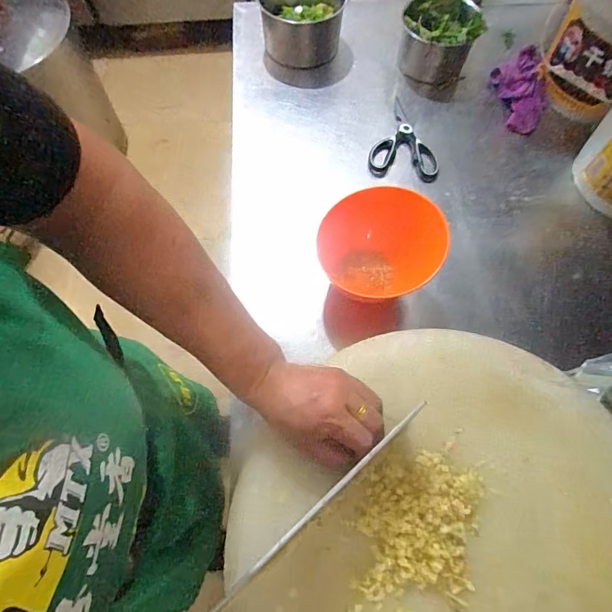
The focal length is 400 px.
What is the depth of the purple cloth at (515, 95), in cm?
76.2
